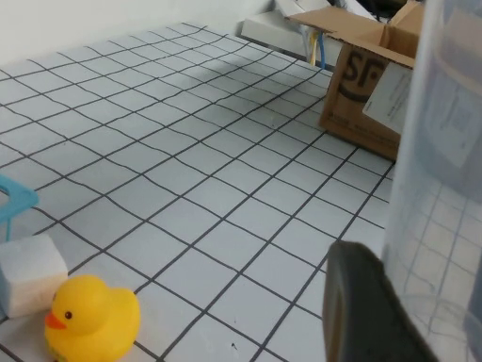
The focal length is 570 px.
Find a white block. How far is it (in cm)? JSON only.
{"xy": [28, 273], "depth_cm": 30.3}
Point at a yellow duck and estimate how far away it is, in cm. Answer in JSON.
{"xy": [92, 316], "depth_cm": 27.8}
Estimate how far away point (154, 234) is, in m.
0.40
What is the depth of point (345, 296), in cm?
8.9
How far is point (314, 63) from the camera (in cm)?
106.7
